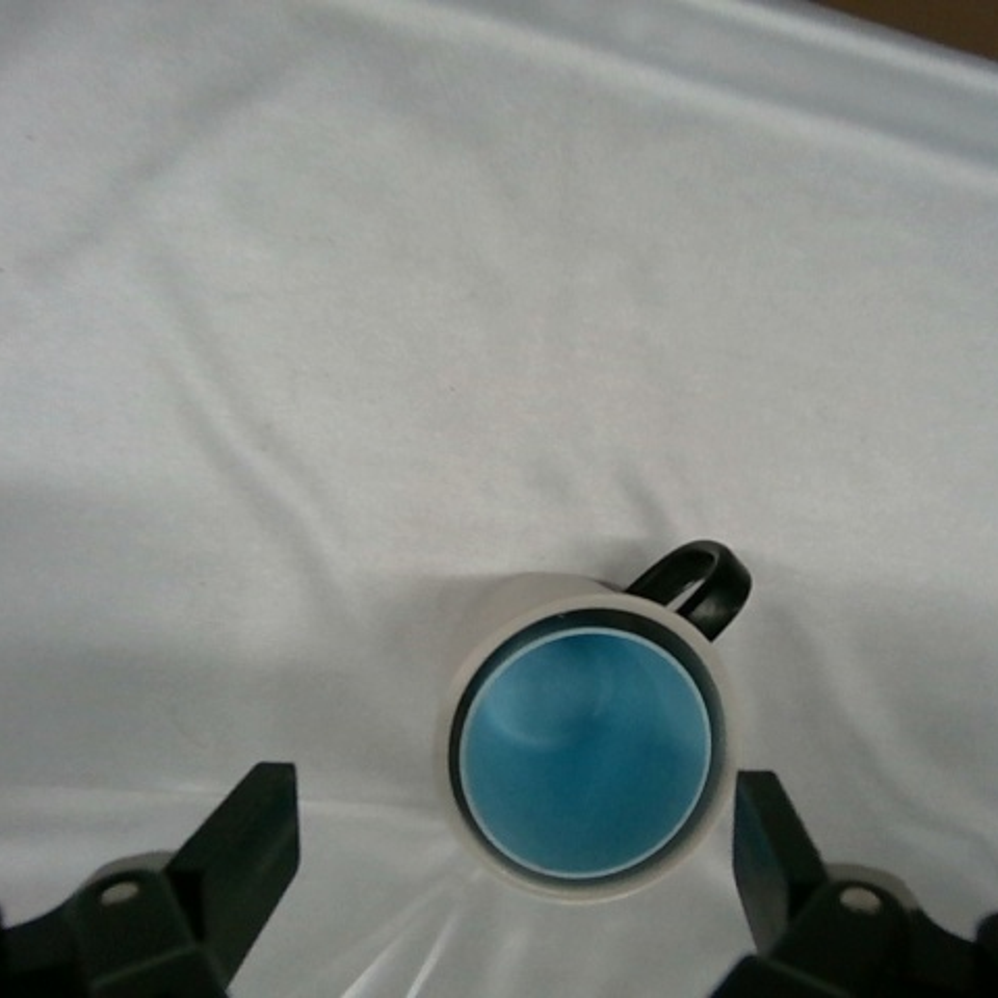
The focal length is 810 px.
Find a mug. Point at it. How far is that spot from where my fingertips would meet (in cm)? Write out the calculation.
Where the fingertips would meet: at (517, 812), depth: about 16.4 cm
Mug: at (587, 726), depth: about 30.4 cm
Ahead = object depth - fingertip depth = 30.4 - 16.4 = 14.0 cm
Right of the fingertips: about 1.8 cm
Down from the fingertips: about 2.0 cm
Straight-line distance = sqrt(ahead^2 + right^2 + down^2) = sqrt(14.0^2 + 1.8^2 + 2.0^2) = 14.3 cm
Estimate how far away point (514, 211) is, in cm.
31.1
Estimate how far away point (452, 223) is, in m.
0.307
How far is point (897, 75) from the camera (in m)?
0.333
